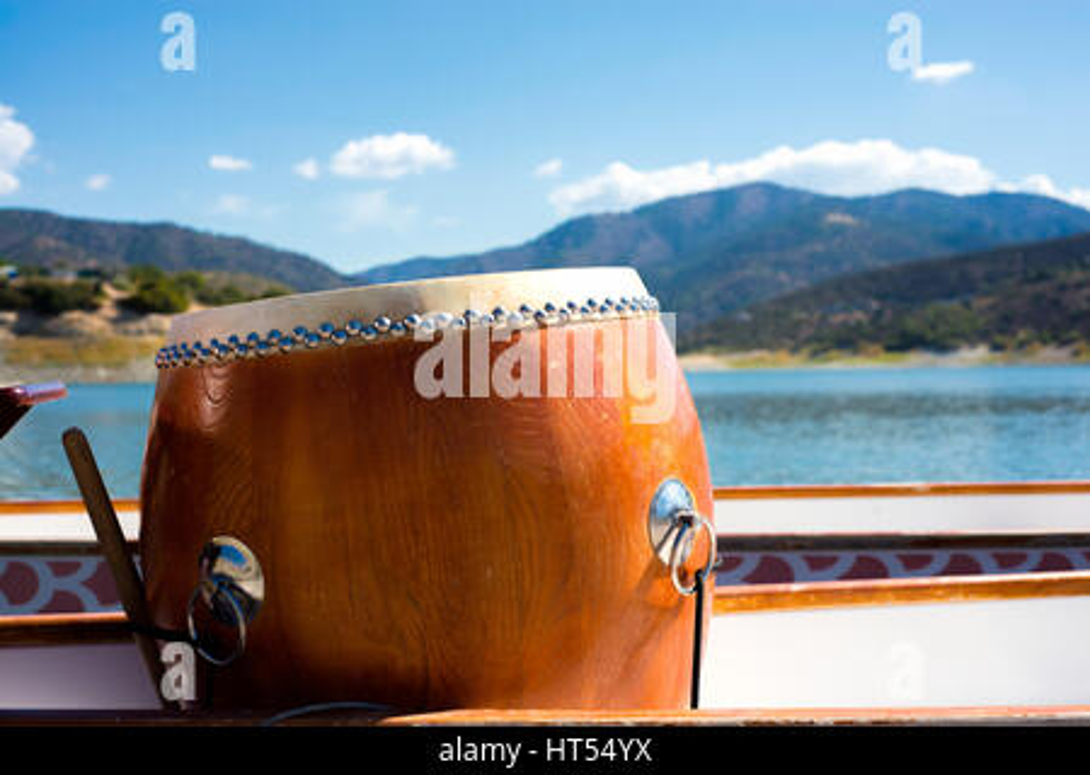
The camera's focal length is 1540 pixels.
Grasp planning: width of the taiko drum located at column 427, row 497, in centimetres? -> It measures about 47.2 cm.
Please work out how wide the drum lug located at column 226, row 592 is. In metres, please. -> 0.057 m or so.
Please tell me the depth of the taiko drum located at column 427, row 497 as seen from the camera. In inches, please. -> Close to 49.1 in.
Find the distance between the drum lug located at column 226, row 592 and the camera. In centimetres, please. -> I'd say 127.9 cm.
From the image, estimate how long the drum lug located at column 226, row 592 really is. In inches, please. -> Estimated 4.1 in.
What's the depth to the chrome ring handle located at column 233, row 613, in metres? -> 1.287 m, roughly.
